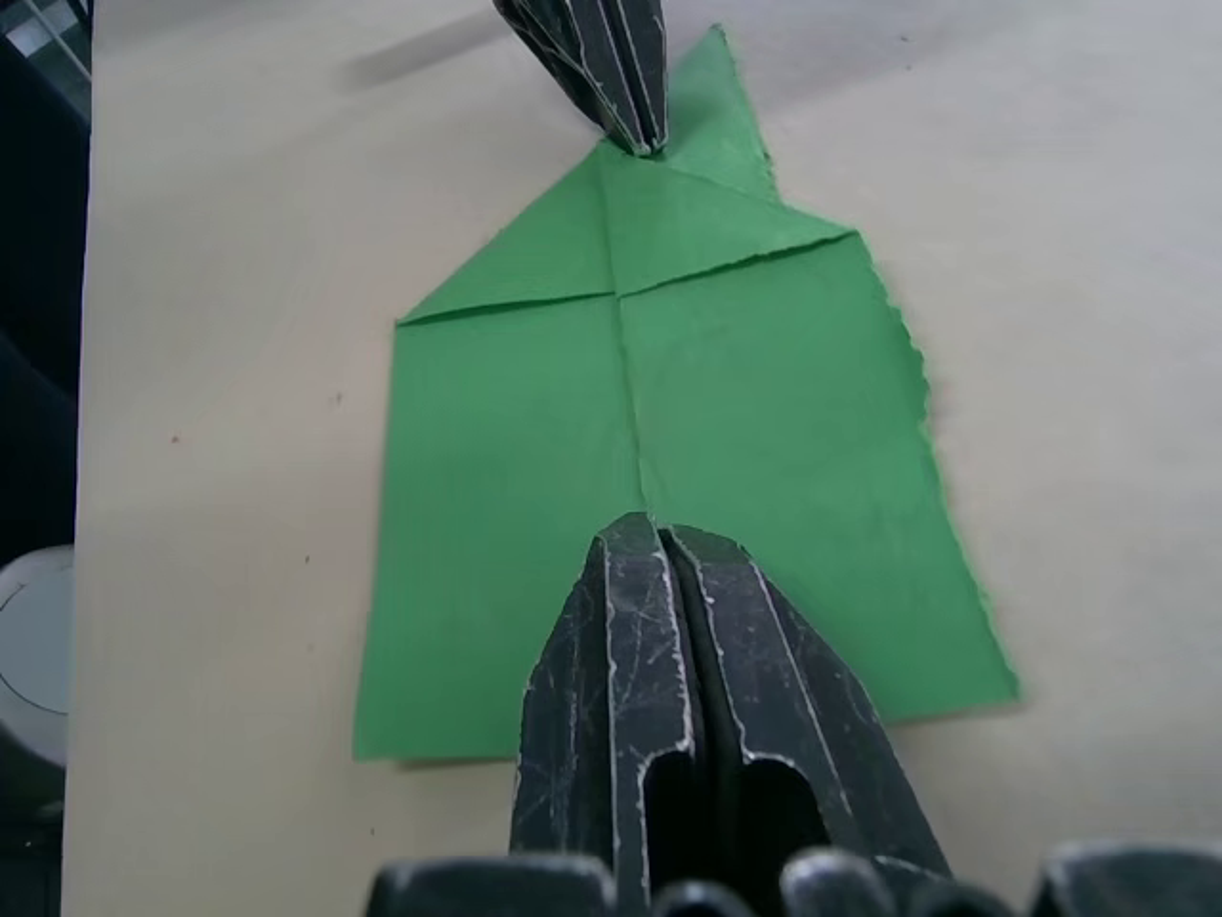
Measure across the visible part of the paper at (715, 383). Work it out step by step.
Physical size: about 8.1 cm
Edge pixels: (390, 414), (922, 364)
Size in pixels = sqrt((922 - 390)^2 + (414 - 364)^2) = 534 px
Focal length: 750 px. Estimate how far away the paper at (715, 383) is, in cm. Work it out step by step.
Depth = focal length * physical size / size in pixels = 750 * 8.1 / 534 = 11.4 cm
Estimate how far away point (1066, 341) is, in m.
0.103
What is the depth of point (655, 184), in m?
0.133
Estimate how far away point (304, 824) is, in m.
0.091
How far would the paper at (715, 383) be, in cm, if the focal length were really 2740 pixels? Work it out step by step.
Depth = focal length * physical size / size in pixels = 2740 * 8.1 / 534 = 41.6 cm
